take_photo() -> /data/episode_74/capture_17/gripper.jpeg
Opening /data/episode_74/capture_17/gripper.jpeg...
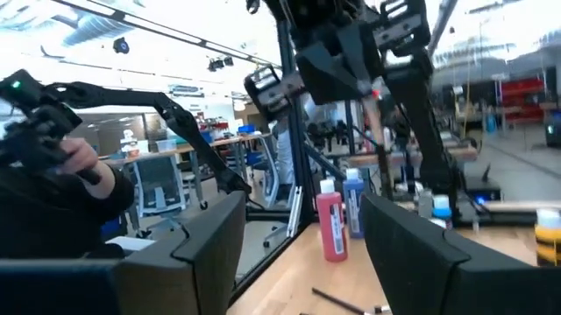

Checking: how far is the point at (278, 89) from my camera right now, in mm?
287 mm.
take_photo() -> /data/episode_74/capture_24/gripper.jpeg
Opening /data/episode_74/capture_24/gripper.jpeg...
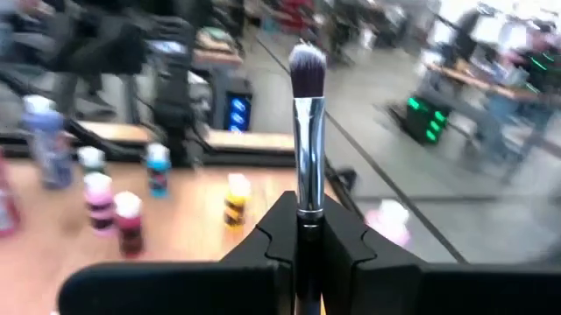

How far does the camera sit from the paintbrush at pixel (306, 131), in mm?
82 mm.
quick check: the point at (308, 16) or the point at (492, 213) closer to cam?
The point at (492, 213).
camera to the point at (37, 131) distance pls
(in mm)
454 mm.
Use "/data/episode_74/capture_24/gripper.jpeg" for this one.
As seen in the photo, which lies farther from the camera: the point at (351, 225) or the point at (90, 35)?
The point at (90, 35).
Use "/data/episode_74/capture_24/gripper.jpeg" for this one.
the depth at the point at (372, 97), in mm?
4616 mm.
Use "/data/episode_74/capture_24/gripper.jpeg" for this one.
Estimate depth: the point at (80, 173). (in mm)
559 mm.
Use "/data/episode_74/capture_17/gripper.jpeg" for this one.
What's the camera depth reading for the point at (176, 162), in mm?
3480 mm.
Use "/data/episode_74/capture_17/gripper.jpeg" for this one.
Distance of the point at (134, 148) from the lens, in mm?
3540 mm.
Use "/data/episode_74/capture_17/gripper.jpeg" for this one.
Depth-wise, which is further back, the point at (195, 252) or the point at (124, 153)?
The point at (124, 153).
